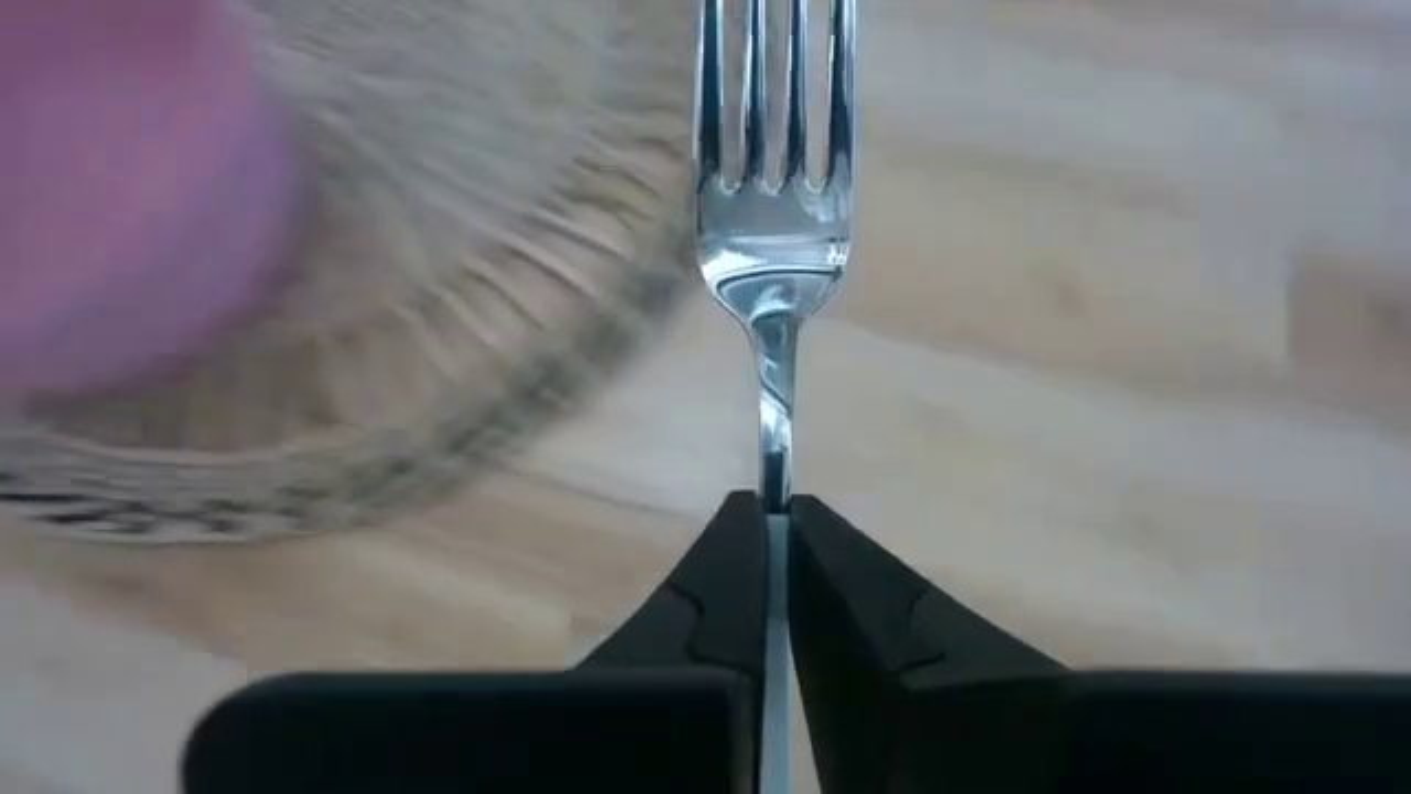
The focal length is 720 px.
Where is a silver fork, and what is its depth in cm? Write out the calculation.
Pixel: (772, 223)
Edges: (699, 256), (847, 256)
Apparent size = 847 - 699 = 148 px
Physical size: about 2.3 cm
Distance = focal length * physical size / apparent size = 720 * 2.3 / 148 = 11.2 cm
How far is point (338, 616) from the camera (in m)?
0.223
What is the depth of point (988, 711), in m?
0.043
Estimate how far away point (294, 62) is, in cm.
31.9
